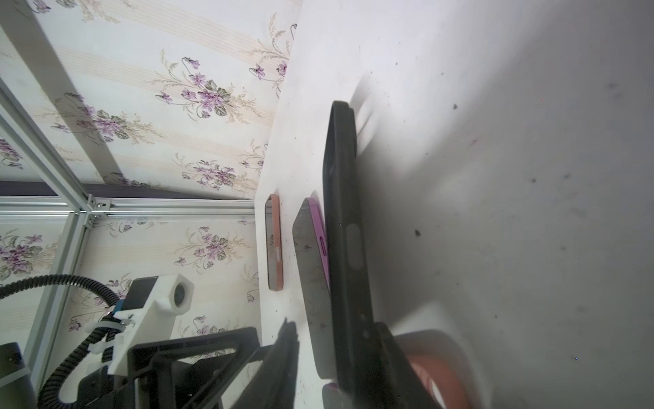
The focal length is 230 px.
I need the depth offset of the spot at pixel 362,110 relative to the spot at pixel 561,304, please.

Roughly 9.5 centimetres farther from the camera.

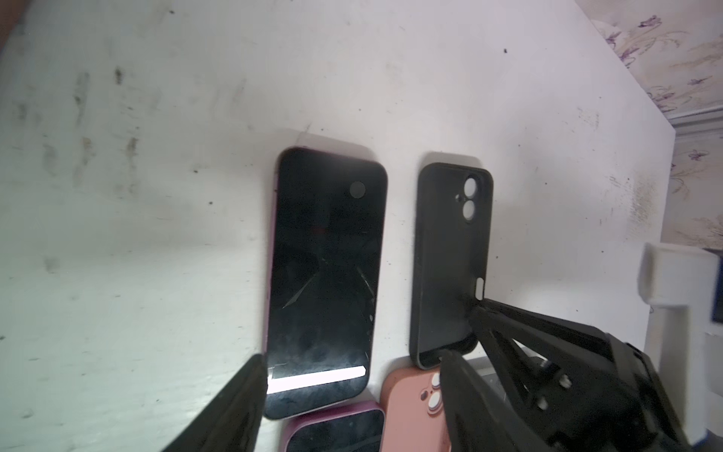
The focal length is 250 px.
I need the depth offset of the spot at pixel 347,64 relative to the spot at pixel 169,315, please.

Roughly 3.6 centimetres farther from the camera.

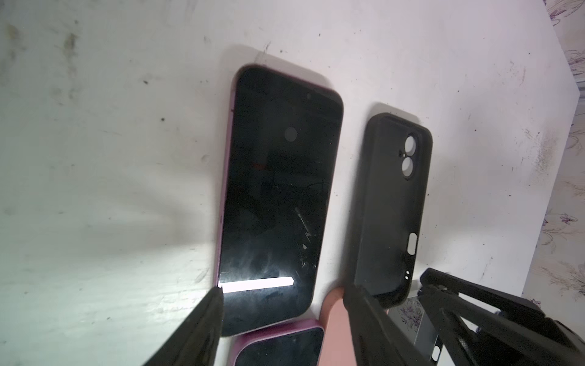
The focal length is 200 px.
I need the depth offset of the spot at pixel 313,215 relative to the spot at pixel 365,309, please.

Roughly 5.9 centimetres farther from the camera.

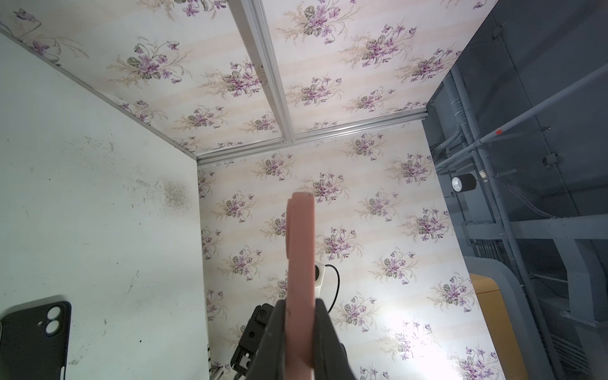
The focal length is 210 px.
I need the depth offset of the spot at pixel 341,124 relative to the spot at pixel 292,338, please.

Roughly 80.0 centimetres farther from the camera.

